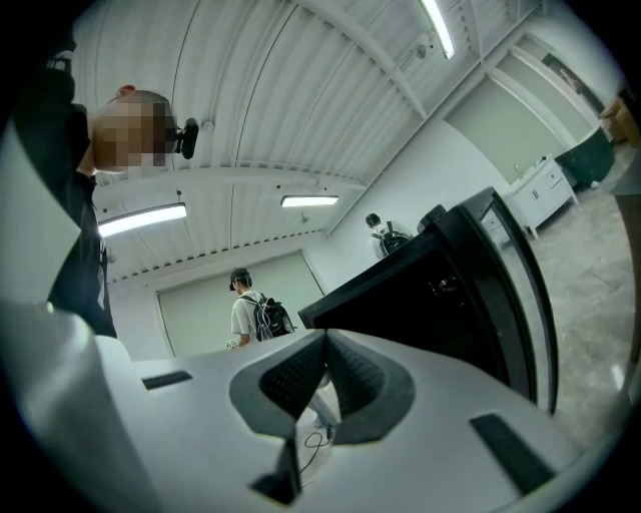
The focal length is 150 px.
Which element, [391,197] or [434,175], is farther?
[391,197]

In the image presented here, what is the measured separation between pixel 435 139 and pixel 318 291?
4.221 meters

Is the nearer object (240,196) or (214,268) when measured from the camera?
(240,196)

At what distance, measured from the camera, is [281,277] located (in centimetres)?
357.0

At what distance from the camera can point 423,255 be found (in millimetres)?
222

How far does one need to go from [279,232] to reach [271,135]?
87.79 inches

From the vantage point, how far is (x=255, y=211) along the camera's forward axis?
2.428m

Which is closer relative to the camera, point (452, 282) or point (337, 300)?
point (452, 282)

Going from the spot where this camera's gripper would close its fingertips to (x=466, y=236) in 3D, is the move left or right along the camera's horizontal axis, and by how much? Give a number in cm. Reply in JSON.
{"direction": "right", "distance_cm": 18.3}

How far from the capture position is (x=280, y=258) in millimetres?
3796

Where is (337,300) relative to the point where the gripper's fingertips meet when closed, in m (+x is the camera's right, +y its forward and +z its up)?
(0.030, 0.212, -0.040)

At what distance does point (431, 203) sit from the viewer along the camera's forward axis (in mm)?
2415

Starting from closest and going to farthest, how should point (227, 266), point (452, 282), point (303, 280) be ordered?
point (452, 282)
point (227, 266)
point (303, 280)

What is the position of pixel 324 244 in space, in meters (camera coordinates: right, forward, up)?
(-0.065, 4.376, 0.344)

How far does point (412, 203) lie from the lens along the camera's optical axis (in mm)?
2664

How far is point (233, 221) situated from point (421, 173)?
3.524 meters

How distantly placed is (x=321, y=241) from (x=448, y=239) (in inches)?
166.82

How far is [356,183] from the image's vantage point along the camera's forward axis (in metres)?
2.973

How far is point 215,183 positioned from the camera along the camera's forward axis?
155.6 centimetres

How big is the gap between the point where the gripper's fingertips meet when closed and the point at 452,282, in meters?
0.255

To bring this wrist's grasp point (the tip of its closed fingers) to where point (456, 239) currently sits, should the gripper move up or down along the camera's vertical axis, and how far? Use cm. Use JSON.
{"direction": "up", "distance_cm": 7.5}

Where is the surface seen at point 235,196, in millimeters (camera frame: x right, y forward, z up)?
(-1314, 1924, 872)

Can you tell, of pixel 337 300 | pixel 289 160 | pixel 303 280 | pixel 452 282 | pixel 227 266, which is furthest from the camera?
pixel 303 280

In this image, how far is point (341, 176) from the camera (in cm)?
275.9

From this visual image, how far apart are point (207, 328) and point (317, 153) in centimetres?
361.3

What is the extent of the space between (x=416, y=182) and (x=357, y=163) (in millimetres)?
1207

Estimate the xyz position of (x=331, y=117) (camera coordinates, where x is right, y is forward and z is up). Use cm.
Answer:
(6.1, 155.4, 180.8)
